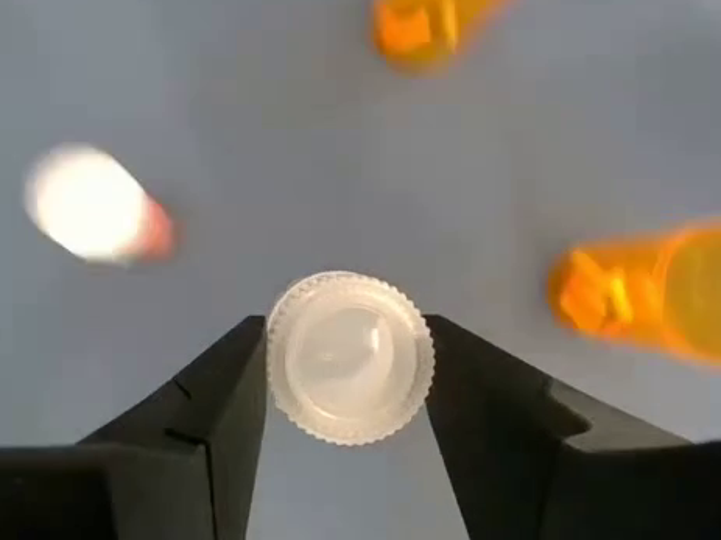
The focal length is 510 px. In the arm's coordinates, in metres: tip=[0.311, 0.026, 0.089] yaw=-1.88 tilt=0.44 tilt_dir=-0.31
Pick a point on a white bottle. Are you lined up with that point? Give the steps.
White bottle: pixel (351, 358)
Going straight down, the gripper lands at: (357, 343)
Offset right in the image ≈ -0.003 m
Offset up in the image ≈ -0.002 m
Image right, in the arm's axes = (cos(yaw), sin(yaw)) = (cos(-1.88), sin(-1.88)) = (-0.304, -0.953)
Image up, in the arm's axes = (-sin(yaw), cos(yaw)) = (0.953, -0.304)
Move = offset right · image right + offset up · image up = -0.003 · (-0.304, -0.953) + (-0.002) · (0.953, -0.304) = (-0.001, 0.003) m
New position = tip + move = (0.311, 0.026) + (-0.001, 0.003) = (0.310, 0.029) m
Length of the move = √((-0.001)² + 0.003²) = 0.003 m
Lined up (within 0.02 m)? 0.003 < 0.02, so yes
